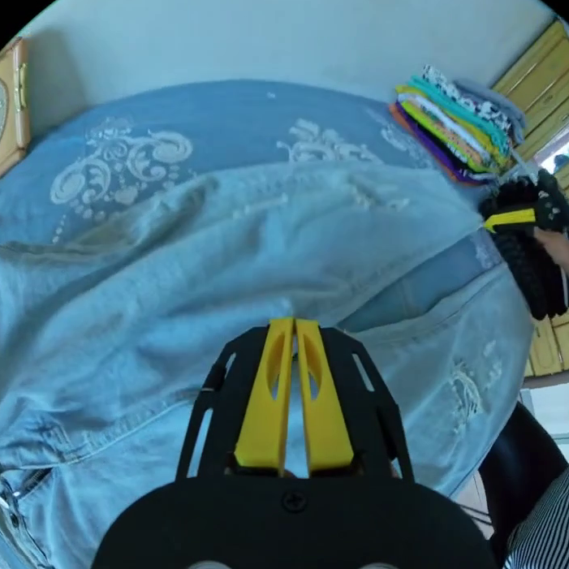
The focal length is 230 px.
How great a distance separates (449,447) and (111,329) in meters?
0.481

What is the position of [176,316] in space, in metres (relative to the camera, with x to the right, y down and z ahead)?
(-0.116, 0.031, 0.228)

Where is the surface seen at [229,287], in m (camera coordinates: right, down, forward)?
(-0.063, 0.003, 0.260)

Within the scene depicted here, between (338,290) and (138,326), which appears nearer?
(138,326)

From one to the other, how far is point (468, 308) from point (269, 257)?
0.406 meters

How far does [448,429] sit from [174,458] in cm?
37.5

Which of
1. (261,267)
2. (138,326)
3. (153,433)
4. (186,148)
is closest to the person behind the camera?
(153,433)

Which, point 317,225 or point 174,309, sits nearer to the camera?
point 174,309

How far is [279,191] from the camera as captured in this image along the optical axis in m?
0.375

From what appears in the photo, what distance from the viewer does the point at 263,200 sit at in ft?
1.156

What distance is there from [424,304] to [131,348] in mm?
428

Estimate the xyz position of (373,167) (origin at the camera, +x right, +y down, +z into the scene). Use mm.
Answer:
(213, -297, 512)

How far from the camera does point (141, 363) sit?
0.639 ft

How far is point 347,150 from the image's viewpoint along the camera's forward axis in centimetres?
51.7

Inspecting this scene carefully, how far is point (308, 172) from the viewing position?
1.390 ft

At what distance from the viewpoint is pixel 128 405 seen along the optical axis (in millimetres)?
171

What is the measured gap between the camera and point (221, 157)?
1.277 feet

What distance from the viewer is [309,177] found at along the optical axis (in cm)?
41.8

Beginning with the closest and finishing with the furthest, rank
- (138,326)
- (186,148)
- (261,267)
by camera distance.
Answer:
(138,326), (261,267), (186,148)

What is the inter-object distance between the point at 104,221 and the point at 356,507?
0.406m

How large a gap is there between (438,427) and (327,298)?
25.7cm

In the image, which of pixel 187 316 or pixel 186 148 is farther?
pixel 186 148

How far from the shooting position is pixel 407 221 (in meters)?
0.437
